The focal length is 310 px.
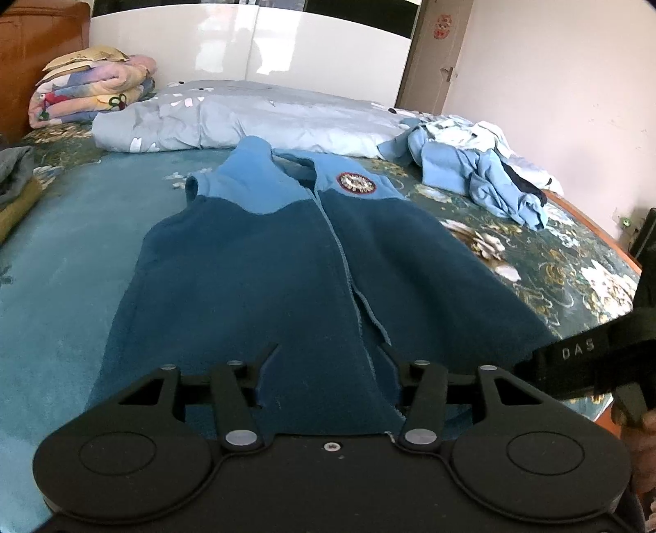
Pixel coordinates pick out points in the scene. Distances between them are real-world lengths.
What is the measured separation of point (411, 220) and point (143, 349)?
1.048 feet

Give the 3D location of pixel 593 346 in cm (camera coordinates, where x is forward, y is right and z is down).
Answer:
(11.6, 13.8, 3.8)

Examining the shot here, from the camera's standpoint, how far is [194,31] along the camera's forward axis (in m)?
1.202

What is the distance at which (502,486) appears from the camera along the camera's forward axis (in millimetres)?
40

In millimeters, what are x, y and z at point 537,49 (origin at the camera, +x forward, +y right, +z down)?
(1546, 1650, -1831)

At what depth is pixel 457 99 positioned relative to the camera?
2.530 m

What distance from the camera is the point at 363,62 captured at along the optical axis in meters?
1.647

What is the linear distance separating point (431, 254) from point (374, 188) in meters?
0.160

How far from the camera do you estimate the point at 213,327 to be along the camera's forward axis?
19.8 cm

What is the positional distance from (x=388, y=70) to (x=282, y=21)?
78.3cm

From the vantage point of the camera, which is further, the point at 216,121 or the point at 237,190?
the point at 216,121

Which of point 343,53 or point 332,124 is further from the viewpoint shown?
point 343,53

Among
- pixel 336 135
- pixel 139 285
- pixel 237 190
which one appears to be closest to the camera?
pixel 139 285

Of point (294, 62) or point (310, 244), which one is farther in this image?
point (294, 62)

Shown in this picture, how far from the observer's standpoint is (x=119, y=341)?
0.557 ft

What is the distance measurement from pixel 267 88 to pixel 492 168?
3.562 feet

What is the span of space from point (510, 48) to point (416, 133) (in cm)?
245.7

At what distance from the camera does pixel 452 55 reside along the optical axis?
2427 millimetres

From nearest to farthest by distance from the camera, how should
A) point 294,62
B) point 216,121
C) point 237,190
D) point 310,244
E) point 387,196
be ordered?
1. point 310,244
2. point 237,190
3. point 387,196
4. point 216,121
5. point 294,62

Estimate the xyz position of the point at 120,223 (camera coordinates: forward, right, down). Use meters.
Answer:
(0.317, -0.272, -0.065)

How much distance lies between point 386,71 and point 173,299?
2109 mm

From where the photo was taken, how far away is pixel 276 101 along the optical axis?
0.716 metres

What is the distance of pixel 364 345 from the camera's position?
222mm
